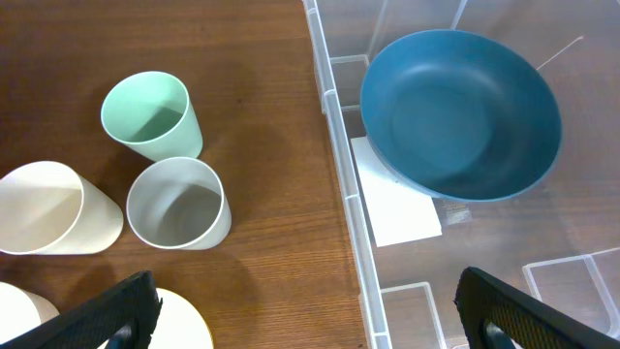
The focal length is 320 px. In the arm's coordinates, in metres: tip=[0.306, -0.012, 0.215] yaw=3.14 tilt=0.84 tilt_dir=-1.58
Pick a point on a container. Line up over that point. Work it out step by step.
Container: pixel (556, 223)
Where the gripper would land: (307, 298)
Gap right in the picture ≈ 0.268 m
Gap up in the picture ≈ 0.076 m
Picture right, in the arm's axes = (cos(yaw), sin(yaw)) = (cos(3.14), sin(3.14)) = (-1.000, 0.002)
Picture up, in the arm's axes = (-sin(yaw), cos(yaw)) = (-0.002, -1.000)
Move = gap right · picture right + gap up · picture up = 0.268 · (-1.000, 0.002) + 0.076 · (-0.002, -1.000) = (-0.268, -0.075) m
New position = tip + move = (0.306, -0.012) + (-0.268, -0.075) = (0.038, -0.087) m
Length of the move = √((-0.268)² + (-0.075)²) = 0.278 m
Lined up before moving (within 0.02 m)? 0.278 ≥ 0.02, so no
